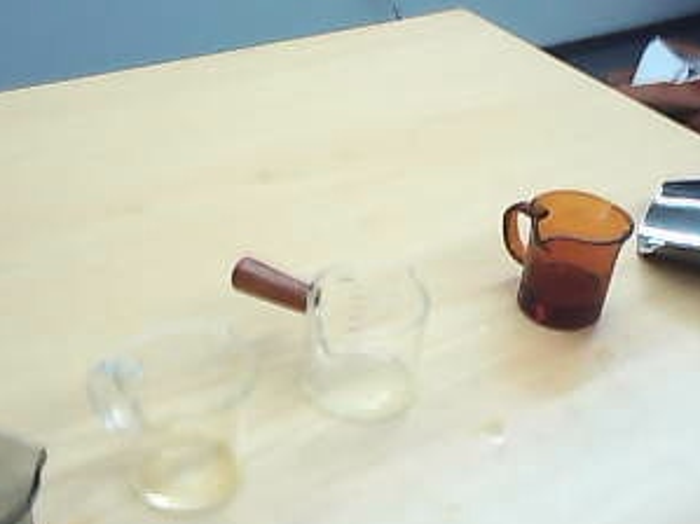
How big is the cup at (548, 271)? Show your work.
Actual span: about 7.5 cm
Edge pixels: (531, 315), (579, 193)
Span in pixels = sqrt((579 - 531)^2 + (315 - 193)^2) = 131 px
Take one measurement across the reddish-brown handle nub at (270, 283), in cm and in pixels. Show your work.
Actual span: about 4.3 cm
Edge pixels: (233, 269), (309, 298)
Span in pixels = sqrt((309 - 233)^2 + (298 - 269)^2) = 81 px
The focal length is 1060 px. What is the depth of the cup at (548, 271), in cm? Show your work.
Distance from the camera = focal length * actual span / span in pixels = 1060 * 7.5 / 131 = 60.7 cm
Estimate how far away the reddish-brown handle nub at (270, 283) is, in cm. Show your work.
Distance from the camera = focal length * actual span / span in pixels = 1060 * 4.3 / 81 = 56.3 cm
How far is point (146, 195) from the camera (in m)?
0.675
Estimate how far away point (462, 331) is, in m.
0.590
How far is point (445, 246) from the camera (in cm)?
66.1
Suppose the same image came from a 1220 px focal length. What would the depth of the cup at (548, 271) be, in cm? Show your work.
Distance from the camera = focal length * actual span / span in pixels = 1220 * 7.5 / 131 = 69.8 cm
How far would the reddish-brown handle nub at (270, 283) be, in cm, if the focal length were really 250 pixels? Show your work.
Distance from the camera = focal length * actual span / span in pixels = 250 * 4.3 / 81 = 13.3 cm
